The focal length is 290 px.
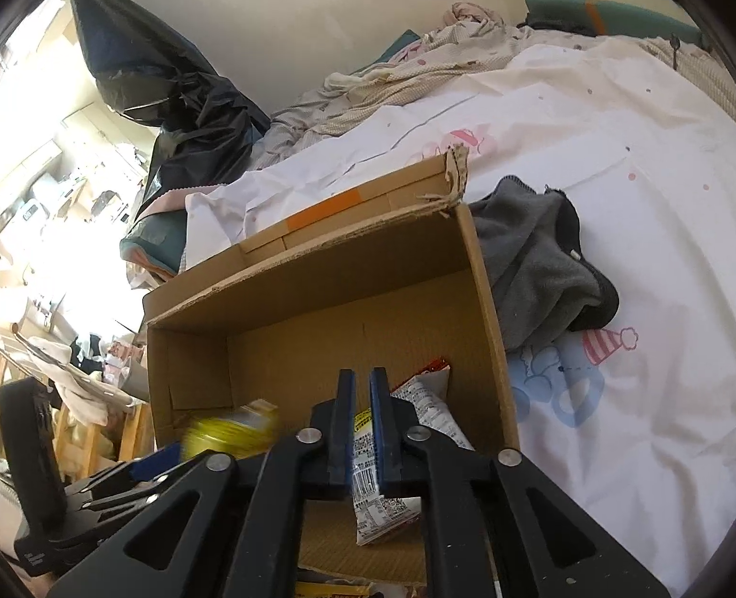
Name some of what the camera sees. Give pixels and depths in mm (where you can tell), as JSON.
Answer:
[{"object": "yellow bag", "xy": [232, 432]}, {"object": "grey garment", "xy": [543, 267], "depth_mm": 184}]

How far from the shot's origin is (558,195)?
8.03 inches

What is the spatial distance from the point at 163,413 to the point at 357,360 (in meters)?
0.190

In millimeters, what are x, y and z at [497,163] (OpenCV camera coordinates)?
(170, -178, 330)

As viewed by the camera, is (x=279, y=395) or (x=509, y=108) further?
(x=509, y=108)

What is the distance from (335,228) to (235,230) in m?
0.303

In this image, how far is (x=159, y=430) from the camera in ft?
0.647

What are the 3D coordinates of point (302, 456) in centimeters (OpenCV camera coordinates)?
(-1.7, 4.2, 6.9)

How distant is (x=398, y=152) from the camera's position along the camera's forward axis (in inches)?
18.61

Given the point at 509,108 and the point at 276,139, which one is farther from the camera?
the point at 276,139

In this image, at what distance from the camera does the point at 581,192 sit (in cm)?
23.9

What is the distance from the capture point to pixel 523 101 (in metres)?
0.367

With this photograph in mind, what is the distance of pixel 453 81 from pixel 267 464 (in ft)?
2.574

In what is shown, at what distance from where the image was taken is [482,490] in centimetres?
6.4

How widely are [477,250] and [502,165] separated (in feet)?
0.952

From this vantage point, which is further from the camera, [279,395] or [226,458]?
[279,395]

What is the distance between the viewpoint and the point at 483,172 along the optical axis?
1.102ft

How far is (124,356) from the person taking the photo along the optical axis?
157.9 centimetres
